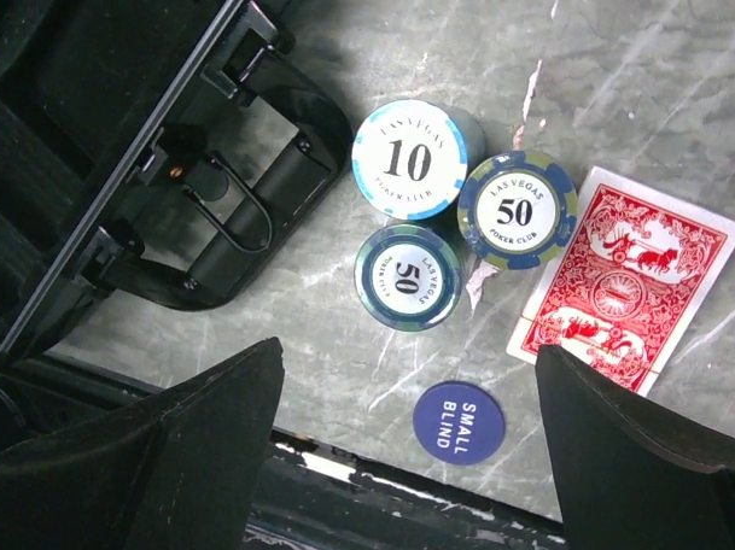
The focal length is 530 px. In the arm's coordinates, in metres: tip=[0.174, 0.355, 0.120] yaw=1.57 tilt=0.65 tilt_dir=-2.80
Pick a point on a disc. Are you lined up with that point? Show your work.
Disc: pixel (518, 195)
Going straight down, the gripper lands at: (440, 309)
Gap right in the image ≈ 0.026 m
Gap up in the image ≈ 0.040 m
Image right, in the arm's axes = (cos(yaw), sin(yaw)) = (cos(1.57), sin(1.57)) = (0.001, 1.000)
Image up, in the arm's axes = (-sin(yaw), cos(yaw)) = (-1.000, 0.001)
Move = gap right * image right + gap up * image up = 0.026 * (0.001, 1.000) + 0.040 * (-1.000, 0.001) = (-0.040, 0.026) m
Target = tip + move = (0.174, 0.355) + (-0.040, 0.026) = (0.134, 0.381) m
Distance to move = sqrt((-0.040)^2 + 0.026^2) = 0.048 m
Lined up (within 0.02 m)? 0.048 >= 0.02, so no
